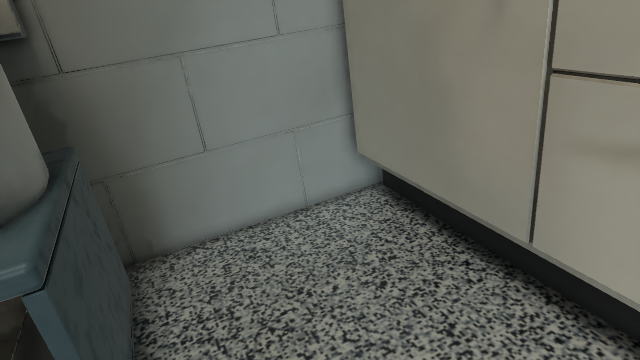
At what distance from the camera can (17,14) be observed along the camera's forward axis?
0.644 metres

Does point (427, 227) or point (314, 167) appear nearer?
point (427, 227)

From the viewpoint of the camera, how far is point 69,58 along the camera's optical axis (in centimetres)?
70.3

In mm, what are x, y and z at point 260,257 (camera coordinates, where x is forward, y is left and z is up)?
(839, 123, -160)

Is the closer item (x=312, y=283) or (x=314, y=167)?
(x=312, y=283)

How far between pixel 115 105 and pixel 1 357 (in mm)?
447

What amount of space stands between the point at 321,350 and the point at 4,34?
0.689 m

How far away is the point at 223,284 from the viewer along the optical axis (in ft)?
2.538

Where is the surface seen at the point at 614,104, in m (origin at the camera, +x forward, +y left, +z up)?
(0.417, -0.303, 0.078)

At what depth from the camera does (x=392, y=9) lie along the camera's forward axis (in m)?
0.705

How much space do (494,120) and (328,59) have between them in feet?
1.466

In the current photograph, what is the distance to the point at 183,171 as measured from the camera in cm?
85.3

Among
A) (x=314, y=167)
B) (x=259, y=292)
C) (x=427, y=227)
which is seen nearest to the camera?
(x=259, y=292)

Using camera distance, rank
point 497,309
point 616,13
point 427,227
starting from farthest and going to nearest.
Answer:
point 427,227
point 497,309
point 616,13

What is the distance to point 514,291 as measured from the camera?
0.658m

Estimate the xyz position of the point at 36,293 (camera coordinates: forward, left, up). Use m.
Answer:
(0.360, 0.252, -0.101)

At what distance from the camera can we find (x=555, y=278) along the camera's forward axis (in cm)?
63.9

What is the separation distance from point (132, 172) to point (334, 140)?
0.452m

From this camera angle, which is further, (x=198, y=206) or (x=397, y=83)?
(x=198, y=206)

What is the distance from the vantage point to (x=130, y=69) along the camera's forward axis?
29.45 inches

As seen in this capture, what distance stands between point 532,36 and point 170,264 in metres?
0.767

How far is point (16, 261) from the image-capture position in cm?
35.5

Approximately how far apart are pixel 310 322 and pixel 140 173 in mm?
454
